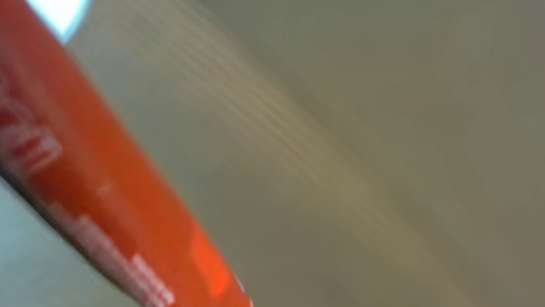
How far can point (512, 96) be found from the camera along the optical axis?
0.359 m

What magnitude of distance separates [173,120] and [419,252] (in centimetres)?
26.4

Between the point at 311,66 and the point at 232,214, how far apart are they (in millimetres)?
129

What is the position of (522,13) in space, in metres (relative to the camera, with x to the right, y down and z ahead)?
(0.136, -0.077, 0.310)

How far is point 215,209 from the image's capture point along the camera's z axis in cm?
34.5

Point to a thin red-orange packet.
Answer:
(38, 153)

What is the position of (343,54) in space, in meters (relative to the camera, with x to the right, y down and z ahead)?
(0.048, -0.068, 0.380)

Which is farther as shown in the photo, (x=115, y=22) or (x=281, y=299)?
(x=281, y=299)

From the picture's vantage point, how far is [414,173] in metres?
0.461

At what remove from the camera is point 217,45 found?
36.8 cm

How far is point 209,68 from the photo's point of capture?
359mm

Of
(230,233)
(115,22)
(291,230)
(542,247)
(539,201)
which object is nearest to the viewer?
(115,22)

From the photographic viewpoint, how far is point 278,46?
39.6cm

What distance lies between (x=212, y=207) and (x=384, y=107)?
15.4cm

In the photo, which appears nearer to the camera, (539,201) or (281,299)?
(281,299)

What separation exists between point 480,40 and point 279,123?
0.461 feet

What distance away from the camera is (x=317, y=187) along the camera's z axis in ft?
1.343

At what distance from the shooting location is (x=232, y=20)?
38.0 centimetres
